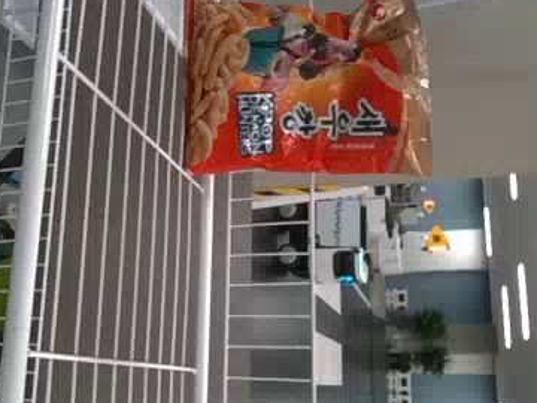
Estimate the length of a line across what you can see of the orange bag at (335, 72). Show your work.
Physical size ≈ 19.4 cm
Edge pixels: (187, 71), (427, 73)
Size in pixels = √((427 - 187)² + (73 - 71)²) = 240 px
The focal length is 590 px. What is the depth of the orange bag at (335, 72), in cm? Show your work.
Depth = focal length × physical size / size in pixels = 590 × 19.4 / 240 = 47.7 cm
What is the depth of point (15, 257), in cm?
29.1
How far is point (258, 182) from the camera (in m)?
2.28
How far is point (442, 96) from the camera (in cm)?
158.6
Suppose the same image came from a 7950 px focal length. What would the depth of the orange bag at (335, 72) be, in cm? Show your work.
Depth = focal length × physical size / size in pixels = 7950 × 19.4 / 240 = 642.6 cm
